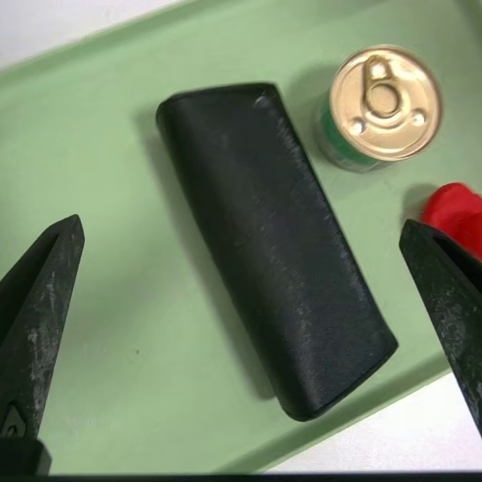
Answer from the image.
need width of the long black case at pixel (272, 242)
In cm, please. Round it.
7 cm
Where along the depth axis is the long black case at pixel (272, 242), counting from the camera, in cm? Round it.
22 cm
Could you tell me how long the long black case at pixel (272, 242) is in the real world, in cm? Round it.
17 cm
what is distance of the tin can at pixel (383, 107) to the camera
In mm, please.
239 mm
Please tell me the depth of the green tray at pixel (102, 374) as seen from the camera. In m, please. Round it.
0.24 m
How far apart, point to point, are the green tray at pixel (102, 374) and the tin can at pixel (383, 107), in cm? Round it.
22 cm
